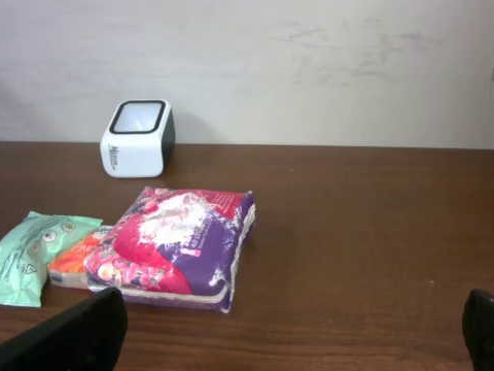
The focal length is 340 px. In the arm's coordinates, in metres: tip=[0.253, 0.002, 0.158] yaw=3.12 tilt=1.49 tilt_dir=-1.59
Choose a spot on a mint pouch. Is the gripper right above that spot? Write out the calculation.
Mint pouch: at (3, 281)
Where the gripper would land: below the image
Gap right in the image ≈ -0.243 m
Gap up in the image ≈ 0.136 m
Image right, in the arm's axes = (cos(yaw), sin(yaw)) = (cos(3.12), sin(3.12)) = (-1.000, 0.022)
Image up, in the arm's axes = (-sin(yaw), cos(yaw)) = (-0.022, -1.000)
Move = gap right × image right + gap up × image up = -0.243 × (-1.000, 0.022) + 0.136 × (-0.022, -1.000) = (0.240, -0.141) m
Goal = tip + move = (0.253, 0.002) + (0.240, -0.141) = (0.493, -0.139) m
Distance to move = √(0.240² + (-0.141)²) = 0.278 m
Lined up (within 0.02 m)? 0.278 ≥ 0.02, so no
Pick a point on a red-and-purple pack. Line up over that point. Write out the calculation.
Red-and-purple pack: at (166, 254)
Where the gripper would land: below the image
Gap right in the image ≈ -0.103 m
Gap up in the image ≈ 0.146 m
Image right, in the arm's axes = (cos(yaw), sin(yaw)) = (cos(3.12), sin(3.12)) = (-1.000, 0.022)
Image up, in the arm's axes = (-sin(yaw), cos(yaw)) = (-0.022, -1.000)
Move = gap right × image right + gap up × image up = -0.103 × (-1.000, 0.022) + 0.146 × (-0.022, -1.000) = (0.100, -0.148) m
Goal = tip + move = (0.253, 0.002) + (0.100, -0.148) = (0.353, -0.146) m
Distance to move = √(0.100² + (-0.148)²) = 0.179 m
Lined up before moving (within 0.02 m)? 0.179 ≥ 0.02, so no
